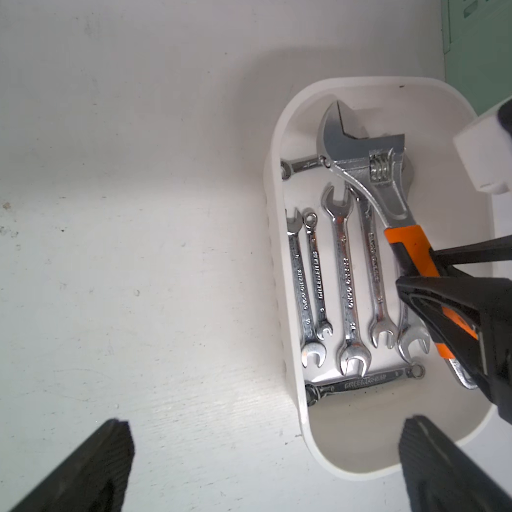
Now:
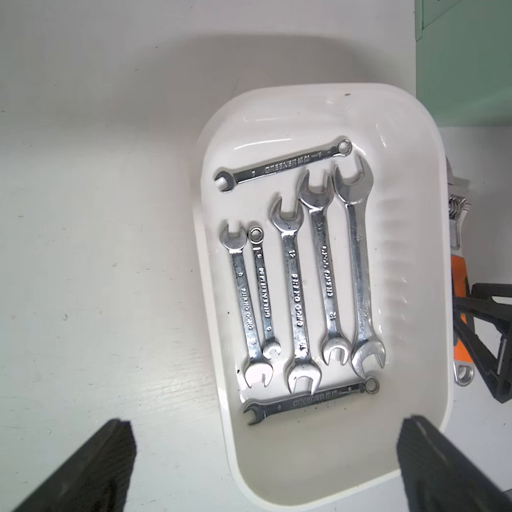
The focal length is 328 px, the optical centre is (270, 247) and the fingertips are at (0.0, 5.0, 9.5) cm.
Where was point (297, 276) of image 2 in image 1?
[348, 260]
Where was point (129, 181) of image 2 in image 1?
[200, 169]
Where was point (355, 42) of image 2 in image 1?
[392, 57]
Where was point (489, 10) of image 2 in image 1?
out of view
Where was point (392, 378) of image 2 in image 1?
[436, 364]
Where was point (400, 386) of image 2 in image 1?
[443, 373]
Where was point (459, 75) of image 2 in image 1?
[490, 77]
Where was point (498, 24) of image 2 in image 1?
out of view
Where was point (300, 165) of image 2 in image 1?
[350, 157]
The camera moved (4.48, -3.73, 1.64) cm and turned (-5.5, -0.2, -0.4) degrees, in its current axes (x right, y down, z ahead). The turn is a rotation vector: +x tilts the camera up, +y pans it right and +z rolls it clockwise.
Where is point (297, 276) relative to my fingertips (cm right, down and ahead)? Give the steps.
In image 1: (348, 260)
Lens distortion: small
Without the rotation = (348, 260) rotated by (5.5, 0.2, 0.4) degrees = (349, 229)
Disparity in x = 349 - 297 = 52 px
Pixels from centre = 349 - 270 = 79 px
Depth = (focal length * move right - pixels from centre * move ahead) / disparity = (328 * 4.48 - 79 * 1.64) / 52 = (1469.44 - 129.56) / 52 = 1339.88 / 52 = 25.8 cm
Right of the camera = (x - centre x) * depth / focal length = (297 - 270) * 25.8 / 328 = 2.1 cm
Down from the camera = (y - centre y) * depth / focal length = (276 - 247) * 25.8 / 328 = 2.3 cm
Offset = (right, down, depth) - fingertips = (2.1, 2.3, 25.8) - (0.0, 5.0, 9.5) = (2.1, -2.7, 16.3) cm
Between the fingers? no
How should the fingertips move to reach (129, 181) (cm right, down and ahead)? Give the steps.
In image 1: (200, 169)
Lens distortion: small
Without the rotation = (200, 169) rotated by (5.5, 0.2, 0.4) degrees = (200, 134)
Disparity in x = 200 - 129 = 71 px
Pixels from centre = 200 - 270 = -70 px
Depth = (focal length * move right - pixels from centre * move ahead) / disparity = (328 * 4.48 - (-70) * 1.64) / 71 = (1469.44 - (-114.8)) / 71 = 1584.24 / 71 = 22.3 cm
Right of the camera: about -9.6 cm
Down from the camera: about -4.2 cm
Offset = (right, down, depth) - fingertips = (-9.6, -4.2, 22.3) - (0.0, 5.0, 9.5) = (-9.6, -9.2, 12.8) cm
Between the fingers? no
